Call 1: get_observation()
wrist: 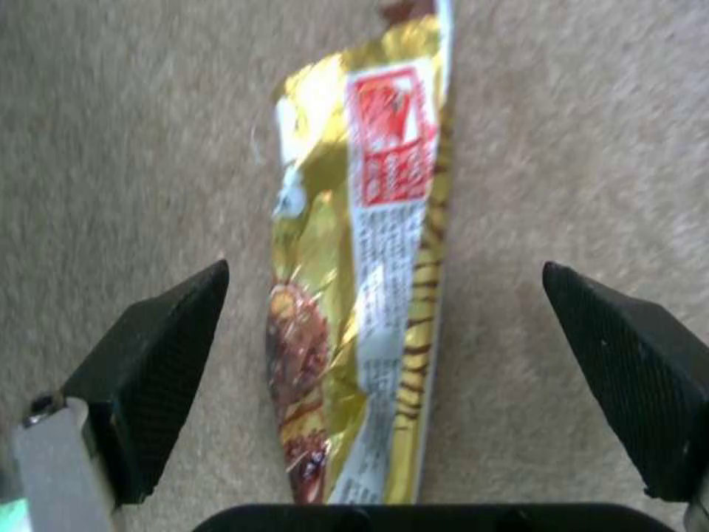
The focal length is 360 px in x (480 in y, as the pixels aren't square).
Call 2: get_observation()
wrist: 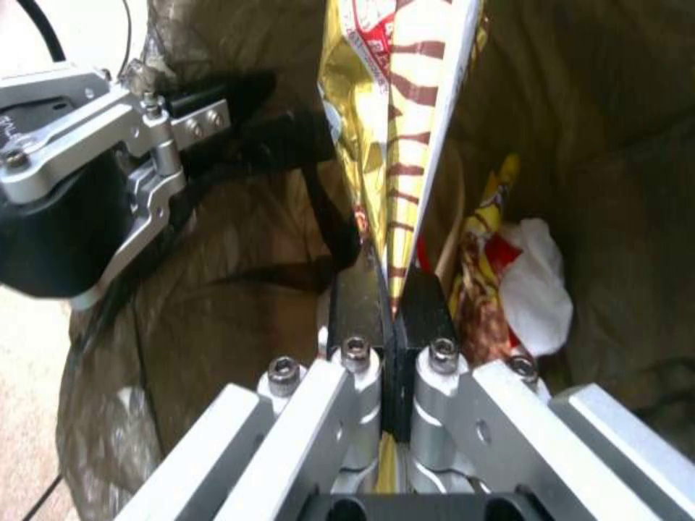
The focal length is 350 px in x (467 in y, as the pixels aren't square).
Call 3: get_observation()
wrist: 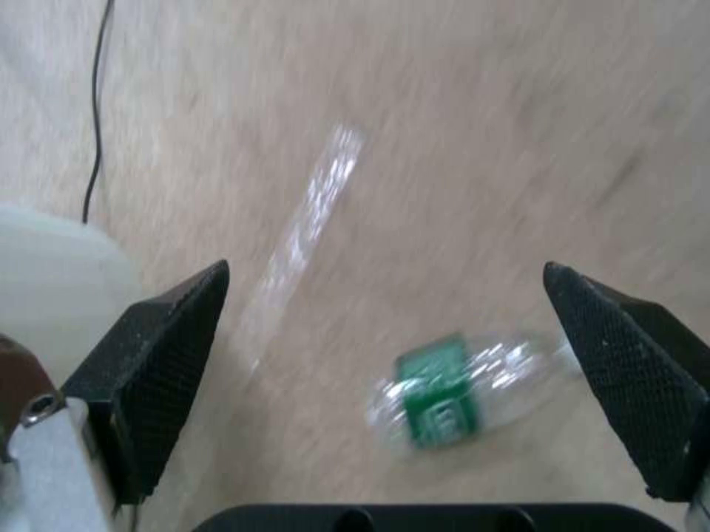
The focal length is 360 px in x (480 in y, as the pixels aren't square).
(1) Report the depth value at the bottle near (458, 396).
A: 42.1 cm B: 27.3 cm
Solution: B
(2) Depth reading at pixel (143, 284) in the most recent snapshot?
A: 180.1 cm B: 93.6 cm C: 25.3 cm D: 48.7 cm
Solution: D
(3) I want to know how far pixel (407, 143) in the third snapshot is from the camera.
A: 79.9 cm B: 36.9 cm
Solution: B
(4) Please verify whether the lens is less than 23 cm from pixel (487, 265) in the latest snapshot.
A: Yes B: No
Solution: B
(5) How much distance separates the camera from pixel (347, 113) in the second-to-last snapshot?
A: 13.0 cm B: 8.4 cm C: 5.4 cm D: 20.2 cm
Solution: A
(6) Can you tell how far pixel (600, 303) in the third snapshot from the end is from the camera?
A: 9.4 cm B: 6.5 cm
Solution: A
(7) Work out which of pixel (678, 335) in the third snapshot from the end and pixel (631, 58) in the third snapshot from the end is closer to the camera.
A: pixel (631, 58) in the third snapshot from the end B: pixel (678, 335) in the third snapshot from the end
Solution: B
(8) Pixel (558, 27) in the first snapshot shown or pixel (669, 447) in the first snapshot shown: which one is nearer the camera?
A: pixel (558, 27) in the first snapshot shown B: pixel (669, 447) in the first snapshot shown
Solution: B
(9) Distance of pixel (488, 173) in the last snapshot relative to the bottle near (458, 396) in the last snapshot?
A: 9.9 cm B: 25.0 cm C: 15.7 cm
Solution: C
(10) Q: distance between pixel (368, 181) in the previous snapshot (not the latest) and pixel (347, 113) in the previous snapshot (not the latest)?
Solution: 2.3 cm.
